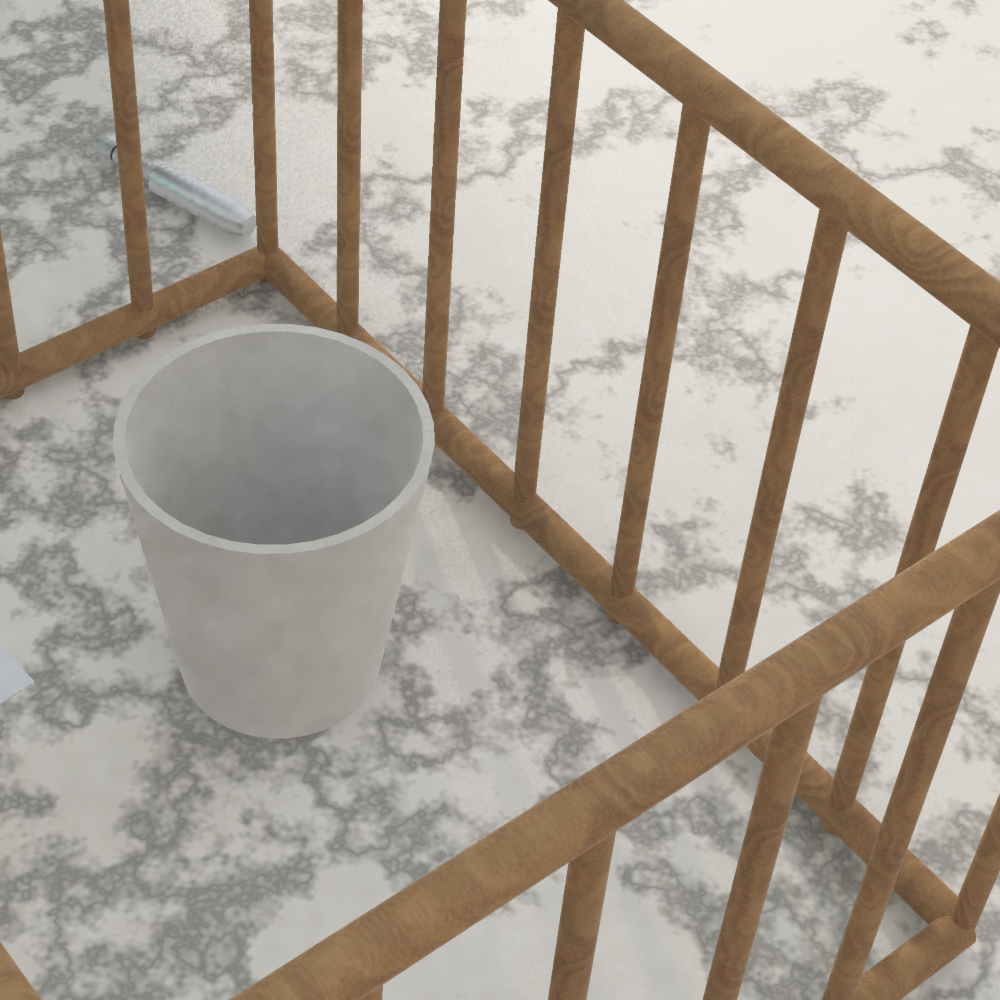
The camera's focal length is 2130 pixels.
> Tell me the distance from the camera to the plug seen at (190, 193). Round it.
around 0.74 metres
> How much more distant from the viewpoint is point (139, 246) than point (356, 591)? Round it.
around 0.13 metres
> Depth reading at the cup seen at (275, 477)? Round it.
around 0.61 metres
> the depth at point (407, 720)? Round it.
around 0.61 metres
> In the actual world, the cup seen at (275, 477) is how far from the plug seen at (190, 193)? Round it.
around 0.17 metres
